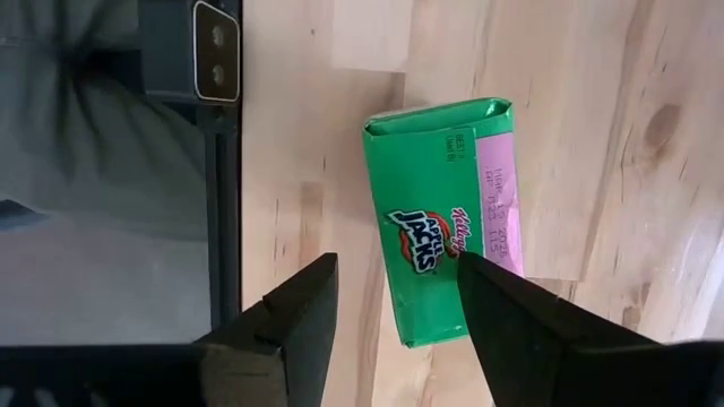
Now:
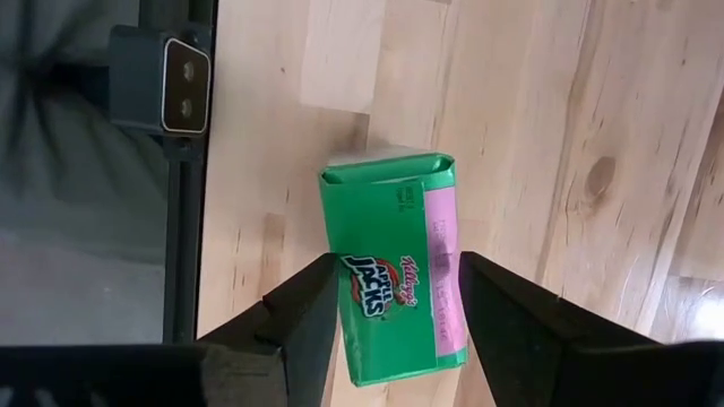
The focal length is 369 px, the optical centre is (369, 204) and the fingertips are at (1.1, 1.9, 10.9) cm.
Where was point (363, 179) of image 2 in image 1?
[410, 128]
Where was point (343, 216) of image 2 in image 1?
[390, 169]
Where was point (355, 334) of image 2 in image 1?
[406, 292]
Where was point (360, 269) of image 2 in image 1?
[410, 224]
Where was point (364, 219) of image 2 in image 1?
[412, 175]
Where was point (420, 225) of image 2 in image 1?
[472, 175]
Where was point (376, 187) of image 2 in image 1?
[424, 136]
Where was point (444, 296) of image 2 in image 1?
[498, 250]
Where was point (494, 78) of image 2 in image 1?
[540, 25]
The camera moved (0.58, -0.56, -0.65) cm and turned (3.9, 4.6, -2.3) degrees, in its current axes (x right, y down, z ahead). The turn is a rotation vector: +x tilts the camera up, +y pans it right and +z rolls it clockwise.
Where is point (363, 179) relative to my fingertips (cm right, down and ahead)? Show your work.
Same point in image 1: (410, 128)
Lens distortion: small
Corrected for the turn = (410, 128) rotated by (-3.9, -4.6, 2.3) degrees = (382, 155)
Parallax in y = 155 - 179 = -24 px
Pixels from centre = 155 - 204 = -49 px
Depth = (focal length · move down - pixels from centre · move ahead) / parallax = (369 · (-0.56) - (-49) · (-0.65)) / (-24) = (-206.64 - 31.85) / (-24) = -238.49 / (-24) = 9.9 cm
Right of the camera = (x - centre x) · depth / focal length = (363 - 369) · 9.9 / 369 = -0.2 cm
Down from the camera = (y - centre y) · depth / focal length = (179 - 204) · 9.9 / 369 = -0.7 cm
Offset = (right, down, depth) - fingertips = (-0.2, -0.7, 9.9) - (1.1, 1.9, 10.9) = (-1.3, -2.6, -1.0) cm
Is that point where the fingertips would close? no
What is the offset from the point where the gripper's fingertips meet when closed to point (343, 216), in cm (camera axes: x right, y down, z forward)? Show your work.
Same point in image 1: (390, 169)
Lens distortion: small
Corrected for the turn = (390, 169) rotated by (-3.9, -4.6, 2.3) degrees = (361, 195)
Parallax in y = 195 - 216 = -21 px
Pixels from centre = 195 - 204 = -9 px
Depth = (focal length · move down - pixels from centre · move ahead) / parallax = (369 · (-0.56) - (-9) · (-0.65)) / (-21) = (-206.64 - 5.85) / (-21) = -212.49 / (-21) = 10.1 cm
Right of the camera = (x - centre x) · depth / focal length = (343 - 369) · 10.1 / 369 = -0.7 cm
Down from the camera = (y - centre y) · depth / focal length = (216 - 204) · 10.1 / 369 = 0.3 cm
Offset = (right, down, depth) - fingertips = (-0.7, 0.3, 10.1) - (1.1, 1.9, 10.9) = (-1.8, -1.6, -0.8) cm
Is that point where the fingertips would close? maybe
